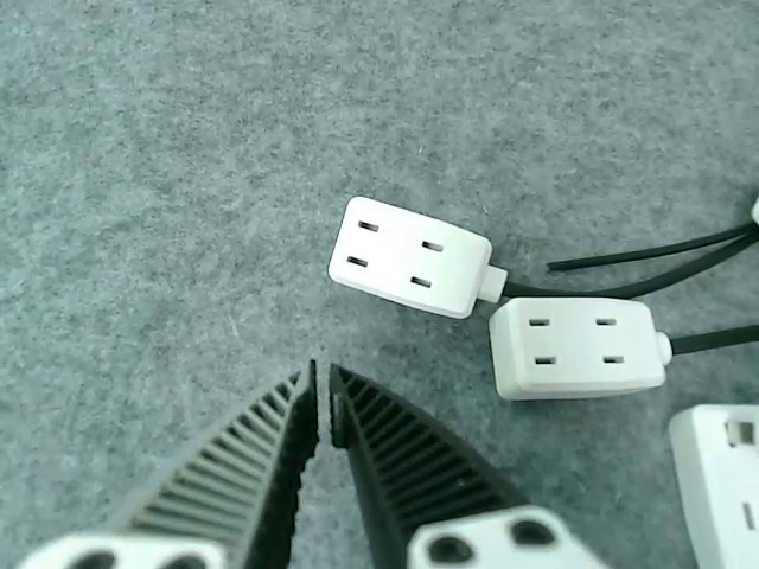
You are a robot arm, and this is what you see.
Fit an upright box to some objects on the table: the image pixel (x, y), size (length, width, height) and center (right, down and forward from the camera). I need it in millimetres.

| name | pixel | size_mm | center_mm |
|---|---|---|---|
| white power strip | [542, 347] | [56, 30, 24] | [64, 22, 172] |
| white power strip | [399, 255] | [56, 27, 28] | [13, -4, 181] |

